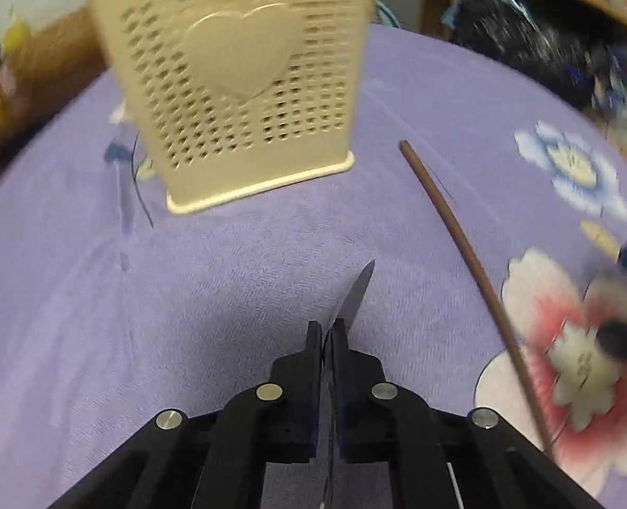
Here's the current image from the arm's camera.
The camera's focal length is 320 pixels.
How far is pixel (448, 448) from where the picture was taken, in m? Pixel (448, 448) sits about 0.064 meters away.
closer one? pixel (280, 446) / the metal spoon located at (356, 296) Pixel (280, 446), I think.
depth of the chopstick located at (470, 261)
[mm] Maybe 170 millimeters.
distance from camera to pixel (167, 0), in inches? It's 3.7 inches away.
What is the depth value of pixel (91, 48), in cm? Estimated at 45.5 centimeters.
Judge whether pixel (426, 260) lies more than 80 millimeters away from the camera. yes
